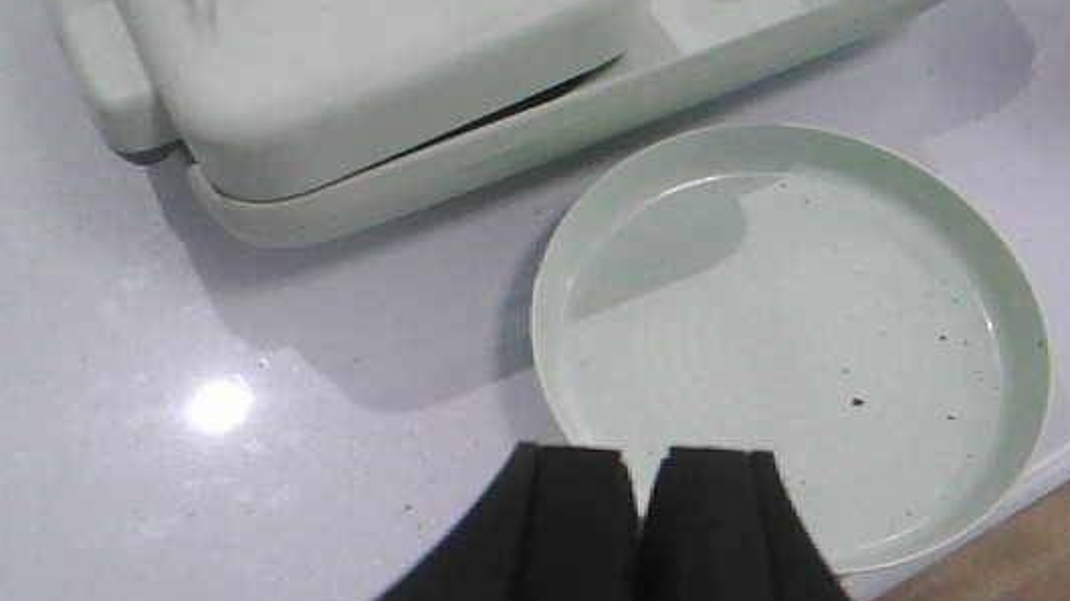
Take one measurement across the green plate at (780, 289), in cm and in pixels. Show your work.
Actual size ≈ 18.4 cm
Edge pixels: (549, 242), (1040, 427)
Apparent size = sqrt((1040 - 549)^2 + (427 - 242)^2) = 525 px
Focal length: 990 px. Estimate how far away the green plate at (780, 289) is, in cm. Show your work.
Distance from the camera = focal length * actual size / apparent size = 990 * 18.4 / 525 = 34.7 cm
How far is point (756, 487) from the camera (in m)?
0.105
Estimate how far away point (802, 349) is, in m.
0.365
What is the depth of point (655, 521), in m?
0.102
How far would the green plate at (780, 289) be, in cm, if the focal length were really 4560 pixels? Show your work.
Distance from the camera = focal length * actual size / apparent size = 4560 * 18.4 / 525 = 159.8 cm
